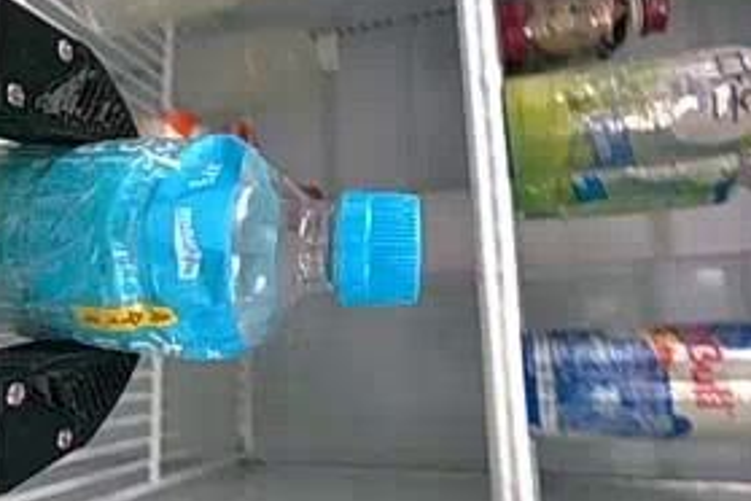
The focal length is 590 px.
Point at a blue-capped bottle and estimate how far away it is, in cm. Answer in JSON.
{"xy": [144, 246], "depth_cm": 13.9}
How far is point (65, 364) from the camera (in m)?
0.140
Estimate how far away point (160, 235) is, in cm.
13.9
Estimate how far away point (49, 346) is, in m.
0.152
